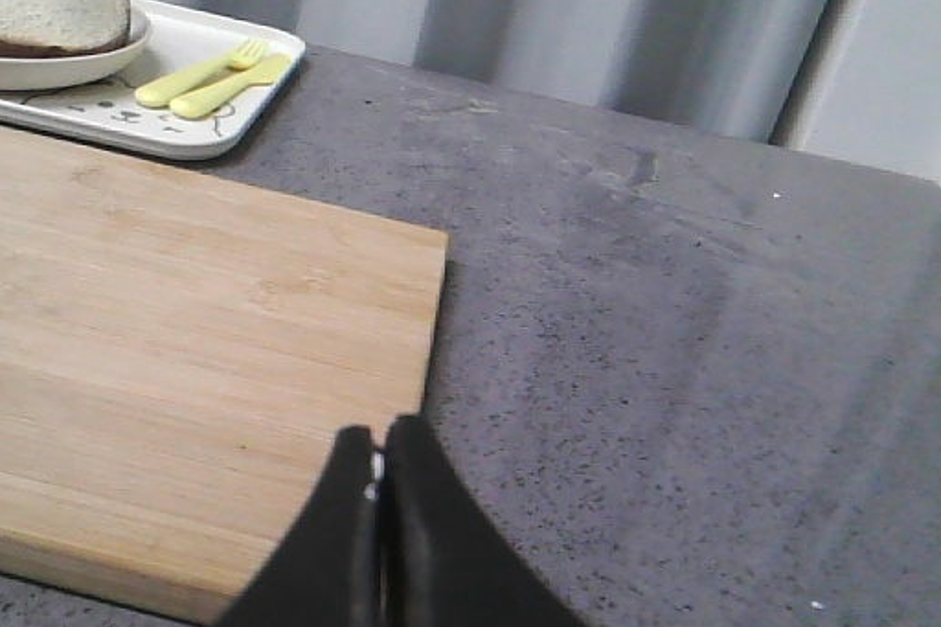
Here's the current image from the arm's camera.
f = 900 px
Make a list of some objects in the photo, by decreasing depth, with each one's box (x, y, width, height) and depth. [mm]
- yellow plastic fork: [169, 53, 123, 67], 557 mm
- yellow plastic fork: [134, 39, 134, 69], 553 mm

